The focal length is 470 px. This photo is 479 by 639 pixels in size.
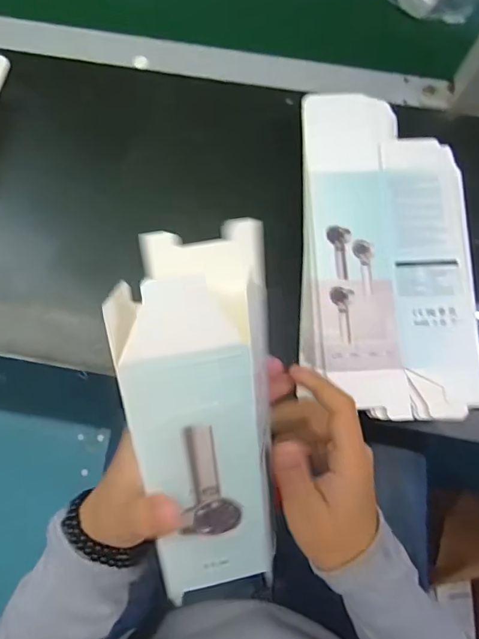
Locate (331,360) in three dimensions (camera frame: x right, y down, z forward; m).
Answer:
(0.067, 0.031, 0.355)

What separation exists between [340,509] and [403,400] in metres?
0.109

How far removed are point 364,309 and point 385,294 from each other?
0.83 inches

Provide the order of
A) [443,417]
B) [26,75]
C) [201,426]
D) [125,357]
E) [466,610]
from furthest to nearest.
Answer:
[466,610] → [26,75] → [443,417] → [201,426] → [125,357]

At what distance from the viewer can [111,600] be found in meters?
0.300

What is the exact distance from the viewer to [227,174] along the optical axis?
0.464 m

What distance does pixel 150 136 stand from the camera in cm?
45.6

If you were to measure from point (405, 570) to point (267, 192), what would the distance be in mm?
331

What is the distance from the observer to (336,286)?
368 mm

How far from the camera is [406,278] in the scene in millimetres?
372

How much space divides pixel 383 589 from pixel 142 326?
0.781 ft

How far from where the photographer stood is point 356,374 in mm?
354

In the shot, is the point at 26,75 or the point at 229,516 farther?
the point at 26,75

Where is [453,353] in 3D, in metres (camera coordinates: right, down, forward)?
(0.160, 0.026, 0.365)

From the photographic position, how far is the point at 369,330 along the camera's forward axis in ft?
1.187

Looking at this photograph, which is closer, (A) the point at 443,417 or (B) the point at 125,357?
(B) the point at 125,357

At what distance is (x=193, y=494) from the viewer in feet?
0.781

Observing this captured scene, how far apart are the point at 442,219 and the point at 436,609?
0.285 metres

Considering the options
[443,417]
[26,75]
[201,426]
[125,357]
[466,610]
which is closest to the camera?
[125,357]

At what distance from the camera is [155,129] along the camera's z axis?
45.4 cm

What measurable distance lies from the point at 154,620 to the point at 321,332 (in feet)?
0.989

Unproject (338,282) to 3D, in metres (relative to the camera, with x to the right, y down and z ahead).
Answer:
(0.075, -0.029, 0.369)

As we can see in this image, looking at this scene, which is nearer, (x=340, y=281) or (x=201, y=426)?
(x=201, y=426)
